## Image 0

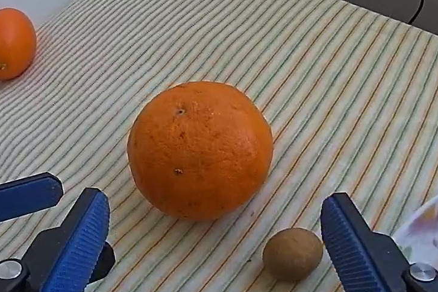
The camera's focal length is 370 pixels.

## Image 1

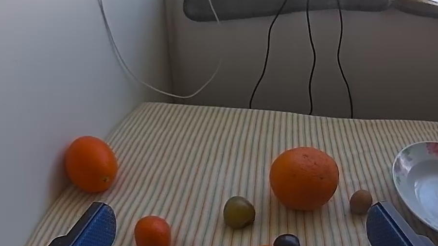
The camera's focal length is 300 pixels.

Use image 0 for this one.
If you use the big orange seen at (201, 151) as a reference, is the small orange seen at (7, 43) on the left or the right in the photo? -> Left.
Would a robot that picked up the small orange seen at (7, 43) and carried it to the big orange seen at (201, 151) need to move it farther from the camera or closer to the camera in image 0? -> Closer.
